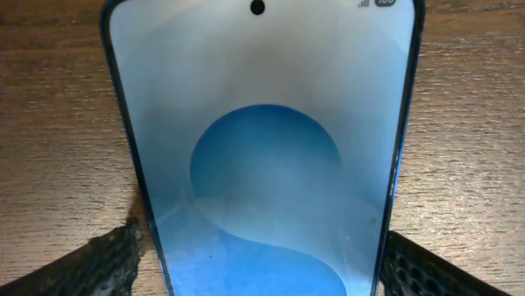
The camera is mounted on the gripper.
Left/right offset of the phone at (263,83) with respect to the end effector? [millimeters] A rough figure will do. Say it as you would aloud.
Answer:
One millimetre to the right
In the gripper's frame, what's the up/down move from the current aim to the phone at (263,83)? [millimeters] A rough figure will do. Say it as you would aloud.
Answer:
Fifty-seven millimetres up
